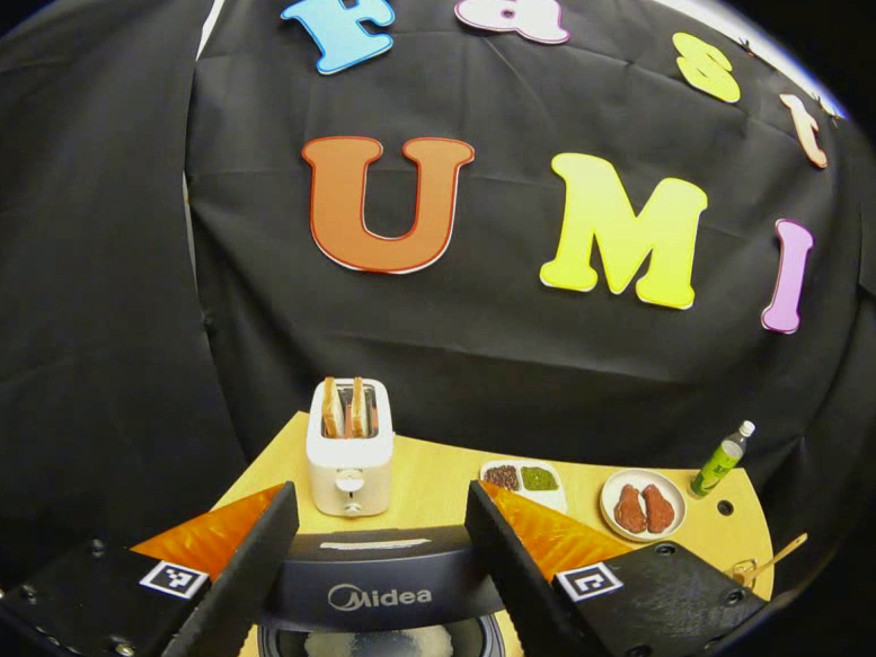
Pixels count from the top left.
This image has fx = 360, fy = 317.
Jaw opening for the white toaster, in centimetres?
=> 11 cm
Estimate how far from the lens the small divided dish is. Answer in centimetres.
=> 56 cm
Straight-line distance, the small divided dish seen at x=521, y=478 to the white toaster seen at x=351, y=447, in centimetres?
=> 33 cm
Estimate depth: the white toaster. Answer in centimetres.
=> 42 cm
